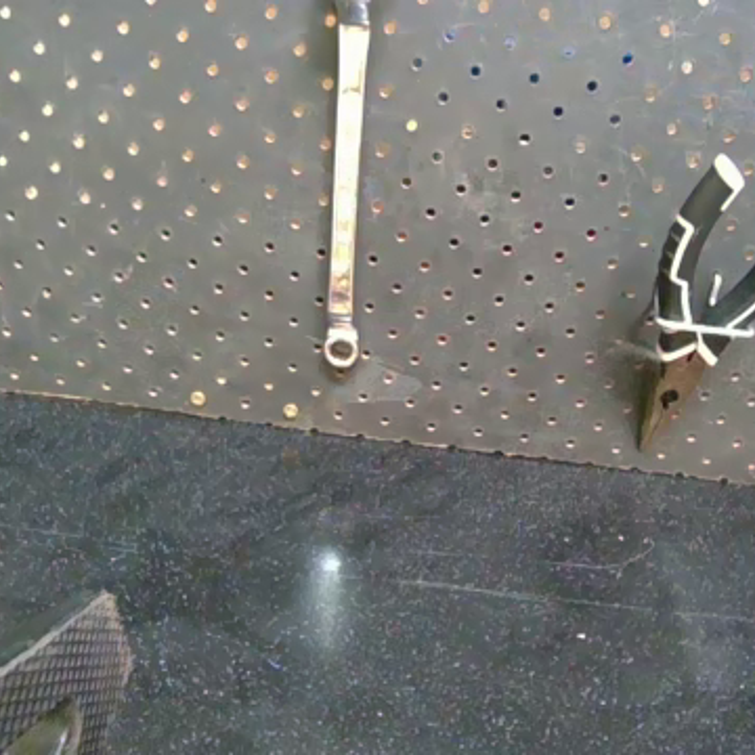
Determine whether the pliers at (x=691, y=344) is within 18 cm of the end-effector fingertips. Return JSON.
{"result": false}

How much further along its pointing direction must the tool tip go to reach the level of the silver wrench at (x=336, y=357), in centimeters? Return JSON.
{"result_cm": 25.4}

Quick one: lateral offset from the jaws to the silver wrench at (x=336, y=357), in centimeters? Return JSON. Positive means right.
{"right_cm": -7.0}

